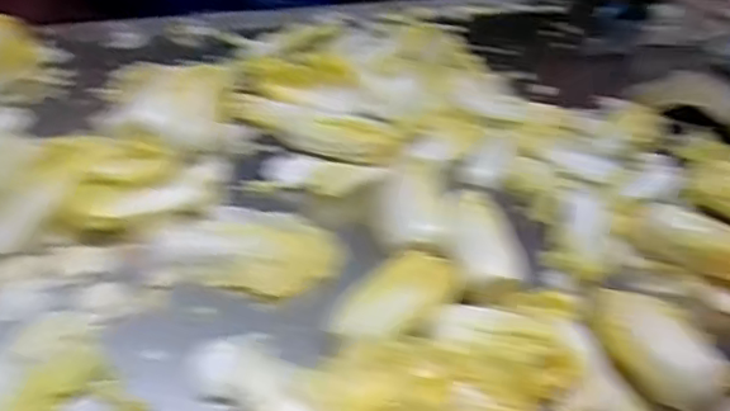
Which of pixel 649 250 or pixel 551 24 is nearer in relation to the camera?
pixel 649 250

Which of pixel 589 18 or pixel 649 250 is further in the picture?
pixel 589 18

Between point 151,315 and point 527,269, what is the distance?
320 millimetres

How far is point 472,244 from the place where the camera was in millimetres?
614

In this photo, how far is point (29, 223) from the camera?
60.5cm

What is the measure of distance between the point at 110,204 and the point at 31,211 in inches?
2.55

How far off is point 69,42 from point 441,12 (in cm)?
51.3

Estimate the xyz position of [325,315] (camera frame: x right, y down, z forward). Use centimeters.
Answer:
(-3.2, 8.7, 56.2)

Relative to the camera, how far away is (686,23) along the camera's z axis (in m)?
0.966

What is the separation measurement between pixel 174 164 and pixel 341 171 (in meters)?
0.164

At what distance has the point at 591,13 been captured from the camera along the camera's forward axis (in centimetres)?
104.4

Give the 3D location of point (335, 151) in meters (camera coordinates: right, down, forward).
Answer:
(-0.031, -0.057, 0.745)

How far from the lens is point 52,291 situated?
570 mm

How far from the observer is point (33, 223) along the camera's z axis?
606 mm

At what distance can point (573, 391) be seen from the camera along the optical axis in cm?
53.8

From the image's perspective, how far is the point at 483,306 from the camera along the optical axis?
0.568 meters

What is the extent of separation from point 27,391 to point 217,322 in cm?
14.1

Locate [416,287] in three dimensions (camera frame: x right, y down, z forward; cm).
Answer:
(4.2, 6.7, 58.0)

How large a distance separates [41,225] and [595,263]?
50.0 cm

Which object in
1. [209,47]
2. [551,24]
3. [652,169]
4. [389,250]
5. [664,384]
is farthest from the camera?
[551,24]

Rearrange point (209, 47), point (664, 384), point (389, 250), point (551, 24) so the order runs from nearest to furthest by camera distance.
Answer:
point (664, 384)
point (389, 250)
point (209, 47)
point (551, 24)

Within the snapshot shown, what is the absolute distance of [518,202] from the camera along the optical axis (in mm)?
727

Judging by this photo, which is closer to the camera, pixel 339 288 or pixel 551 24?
pixel 339 288
